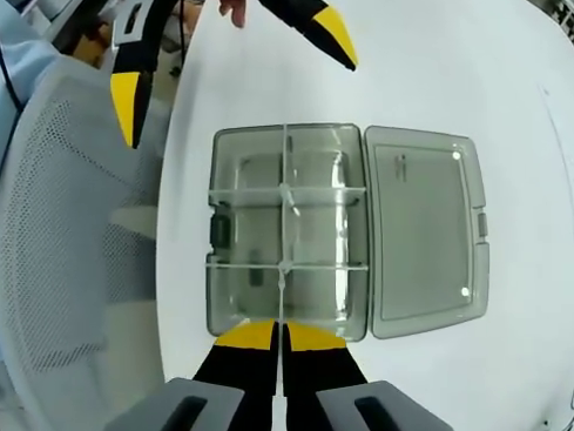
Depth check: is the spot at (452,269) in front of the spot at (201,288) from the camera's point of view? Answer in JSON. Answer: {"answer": true}
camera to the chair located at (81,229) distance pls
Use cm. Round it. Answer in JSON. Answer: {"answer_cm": 19}
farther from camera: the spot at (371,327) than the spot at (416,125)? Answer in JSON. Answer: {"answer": false}
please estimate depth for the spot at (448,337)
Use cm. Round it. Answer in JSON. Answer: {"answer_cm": 18}
